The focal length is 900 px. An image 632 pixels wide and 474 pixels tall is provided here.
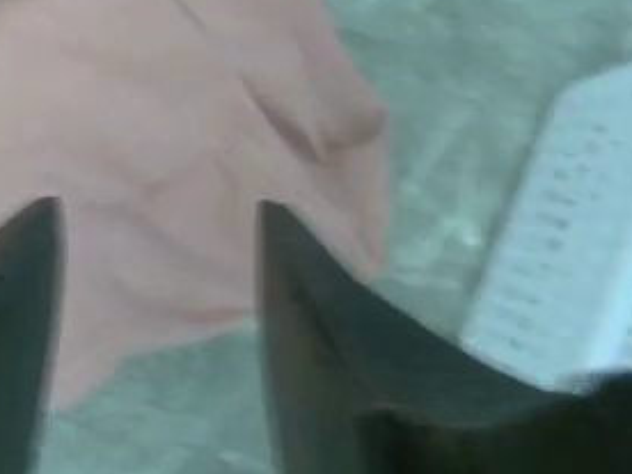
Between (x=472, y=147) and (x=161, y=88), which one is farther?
(x=472, y=147)

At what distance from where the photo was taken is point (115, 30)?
0.311 metres

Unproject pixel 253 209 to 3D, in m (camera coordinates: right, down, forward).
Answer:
(-0.025, -0.011, 0.354)

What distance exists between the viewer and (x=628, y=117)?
356mm

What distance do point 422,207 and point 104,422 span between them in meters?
0.159

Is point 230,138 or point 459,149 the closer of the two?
point 230,138

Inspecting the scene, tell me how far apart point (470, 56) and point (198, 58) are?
0.421 feet

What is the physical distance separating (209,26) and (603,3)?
0.201m

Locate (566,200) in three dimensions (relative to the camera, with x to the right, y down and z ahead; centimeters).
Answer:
(9.9, -1.6, 37.7)

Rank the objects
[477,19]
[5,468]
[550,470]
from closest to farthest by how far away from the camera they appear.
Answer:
[550,470] < [5,468] < [477,19]

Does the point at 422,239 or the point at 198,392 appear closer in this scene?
the point at 198,392

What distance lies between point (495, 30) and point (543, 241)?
3.67 inches

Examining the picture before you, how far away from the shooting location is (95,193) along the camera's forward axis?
319 mm

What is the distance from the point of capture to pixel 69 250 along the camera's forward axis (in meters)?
0.318

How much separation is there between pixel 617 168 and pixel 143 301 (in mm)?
182

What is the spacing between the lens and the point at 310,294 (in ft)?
0.339

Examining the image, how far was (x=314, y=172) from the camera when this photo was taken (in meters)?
0.365

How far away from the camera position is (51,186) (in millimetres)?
310

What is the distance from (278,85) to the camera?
1.145 feet

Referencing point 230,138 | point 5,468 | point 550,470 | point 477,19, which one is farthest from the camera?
point 477,19

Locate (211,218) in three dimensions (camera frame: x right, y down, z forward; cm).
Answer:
(-4.0, -0.7, 34.5)

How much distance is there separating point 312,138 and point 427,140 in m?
0.056

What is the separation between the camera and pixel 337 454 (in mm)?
76
